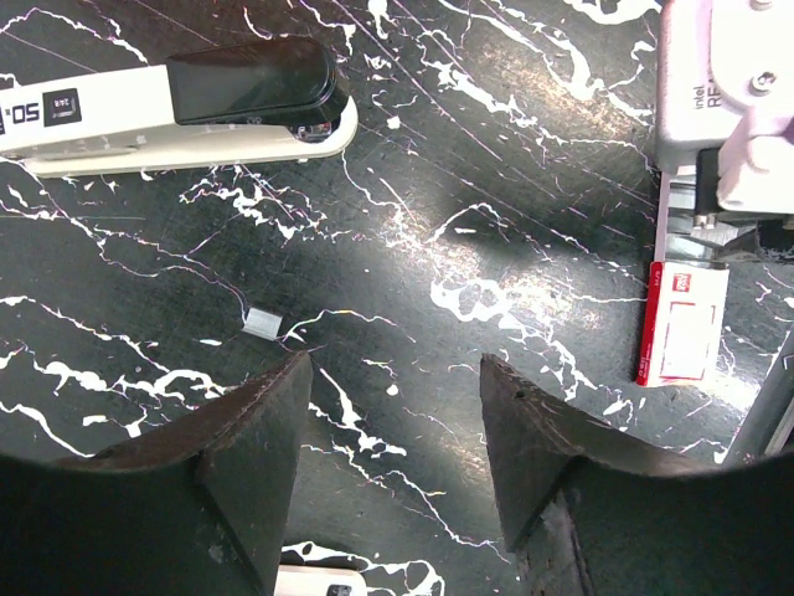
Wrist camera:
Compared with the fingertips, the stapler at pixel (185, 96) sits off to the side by 0.08 m left.
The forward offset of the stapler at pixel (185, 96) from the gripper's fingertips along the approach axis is 0.10 m.
